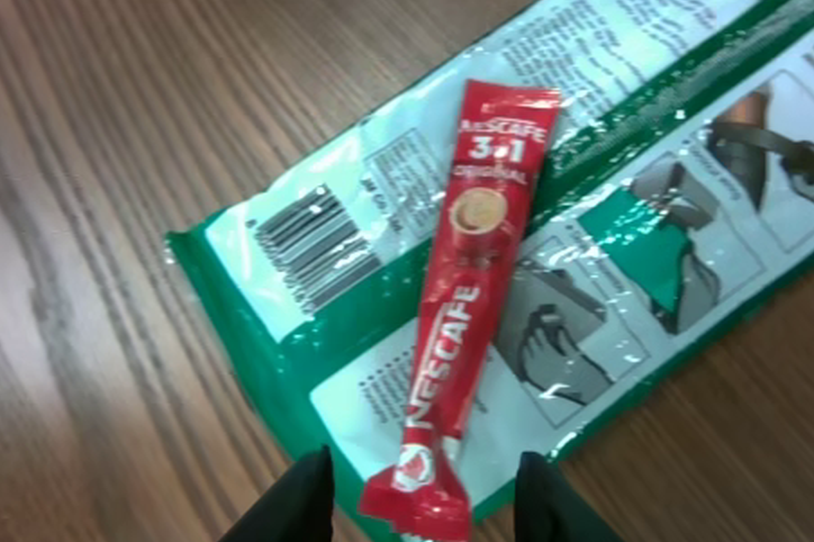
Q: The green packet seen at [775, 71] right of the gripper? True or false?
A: True
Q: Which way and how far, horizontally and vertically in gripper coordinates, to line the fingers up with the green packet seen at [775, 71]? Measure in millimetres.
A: 117 to the right, 50 up
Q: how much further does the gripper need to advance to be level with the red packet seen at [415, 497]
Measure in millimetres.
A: 52
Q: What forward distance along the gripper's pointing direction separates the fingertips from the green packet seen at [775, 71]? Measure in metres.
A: 0.132
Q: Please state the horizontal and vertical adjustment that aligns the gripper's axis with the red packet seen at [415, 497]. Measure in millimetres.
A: 2 to the left, 58 down
